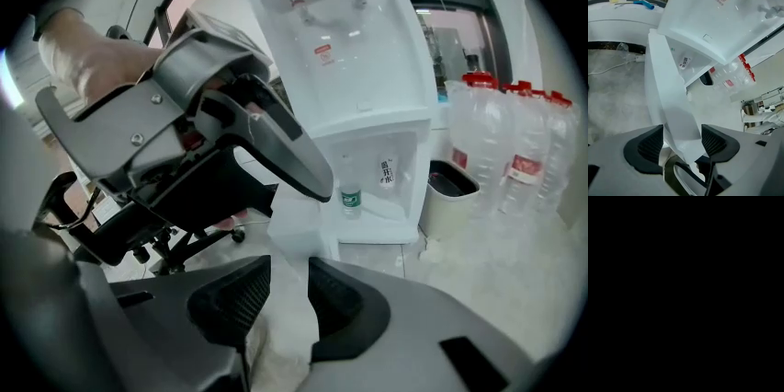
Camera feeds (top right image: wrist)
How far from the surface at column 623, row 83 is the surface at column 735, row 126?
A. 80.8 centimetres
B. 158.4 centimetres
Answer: B
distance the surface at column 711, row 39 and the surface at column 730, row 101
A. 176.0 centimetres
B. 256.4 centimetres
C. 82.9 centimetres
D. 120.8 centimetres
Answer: D
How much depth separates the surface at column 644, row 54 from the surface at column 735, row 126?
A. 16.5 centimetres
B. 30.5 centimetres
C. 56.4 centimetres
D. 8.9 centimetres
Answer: C
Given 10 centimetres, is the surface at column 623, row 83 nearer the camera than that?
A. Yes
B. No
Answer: B
